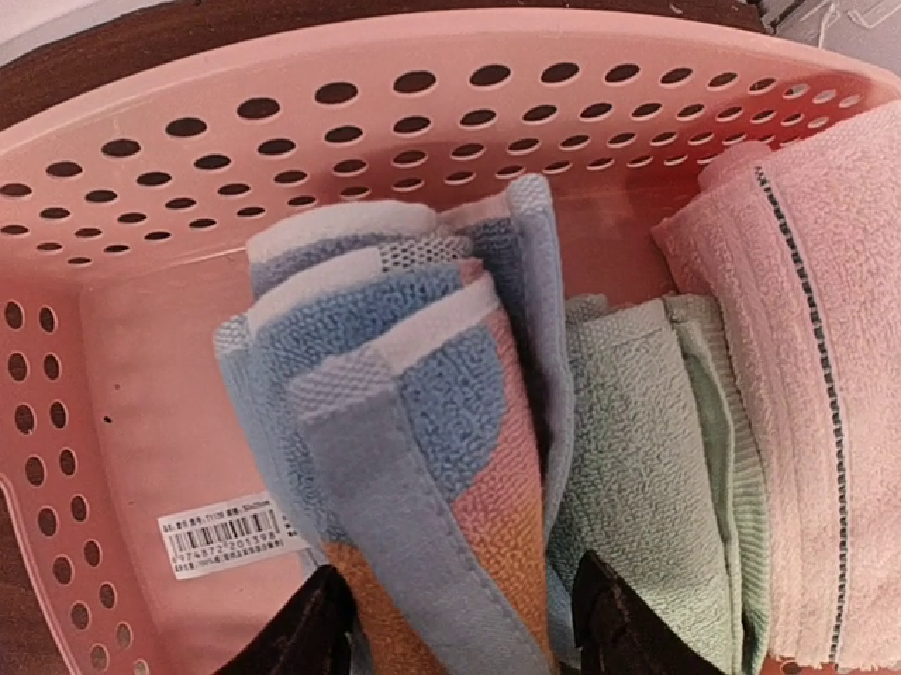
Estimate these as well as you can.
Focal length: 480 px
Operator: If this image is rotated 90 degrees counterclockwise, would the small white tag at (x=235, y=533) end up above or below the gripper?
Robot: below
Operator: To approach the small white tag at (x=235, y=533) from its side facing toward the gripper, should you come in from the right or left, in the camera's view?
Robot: right
